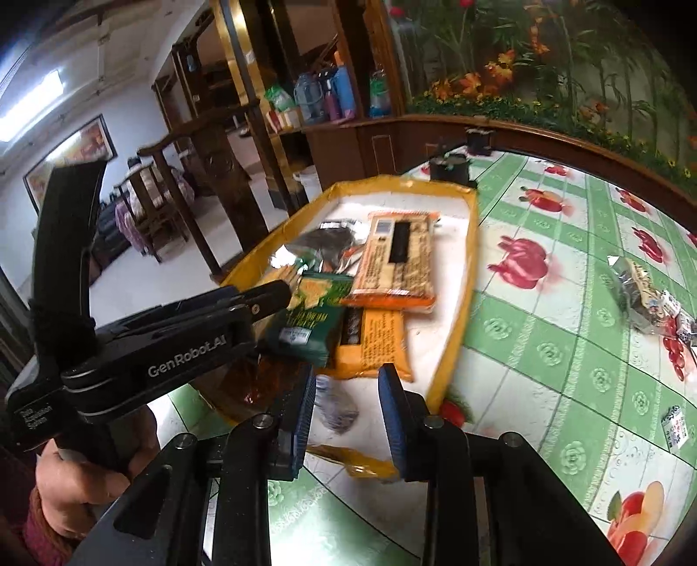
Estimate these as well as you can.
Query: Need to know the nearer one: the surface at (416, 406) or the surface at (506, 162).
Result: surface at (416, 406)
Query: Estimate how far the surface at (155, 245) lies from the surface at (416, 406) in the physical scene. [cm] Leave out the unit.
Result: 324.5
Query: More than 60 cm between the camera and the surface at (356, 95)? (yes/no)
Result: Yes.
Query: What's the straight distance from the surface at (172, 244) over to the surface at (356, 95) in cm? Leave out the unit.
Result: 248.6
